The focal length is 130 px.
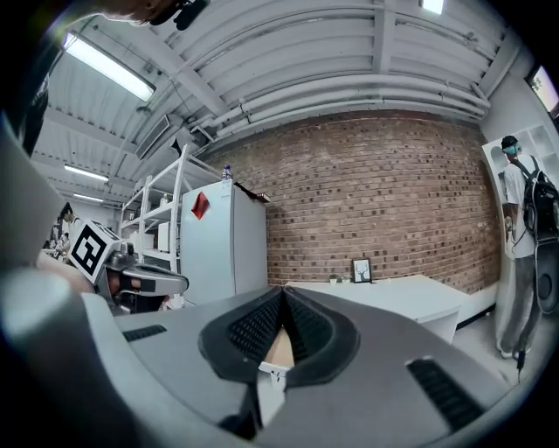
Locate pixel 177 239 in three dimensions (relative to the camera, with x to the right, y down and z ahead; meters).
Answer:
(-0.853, 0.131, 0.901)

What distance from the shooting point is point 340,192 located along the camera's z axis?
114.3cm

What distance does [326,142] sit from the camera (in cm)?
123.5

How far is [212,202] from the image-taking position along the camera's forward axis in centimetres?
79.3

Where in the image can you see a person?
(523, 228)

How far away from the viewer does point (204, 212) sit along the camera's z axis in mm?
807

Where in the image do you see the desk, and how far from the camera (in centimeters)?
(392, 293), 65.3 centimeters

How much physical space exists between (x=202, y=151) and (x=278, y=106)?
4.310 ft

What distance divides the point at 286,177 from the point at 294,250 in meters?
0.745

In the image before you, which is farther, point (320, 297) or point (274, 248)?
point (274, 248)

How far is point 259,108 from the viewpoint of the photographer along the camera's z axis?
119.3 cm

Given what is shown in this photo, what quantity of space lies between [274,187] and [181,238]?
978 millimetres

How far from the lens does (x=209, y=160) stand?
179.2 centimetres

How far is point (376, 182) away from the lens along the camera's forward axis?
1045mm

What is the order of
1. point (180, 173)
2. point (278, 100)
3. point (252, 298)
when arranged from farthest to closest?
point (278, 100), point (180, 173), point (252, 298)

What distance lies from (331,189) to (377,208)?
451 mm

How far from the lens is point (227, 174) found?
89.0 centimetres

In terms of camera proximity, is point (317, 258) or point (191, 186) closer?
point (317, 258)

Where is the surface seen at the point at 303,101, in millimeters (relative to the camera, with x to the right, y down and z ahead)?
(206, -1253, 1084)
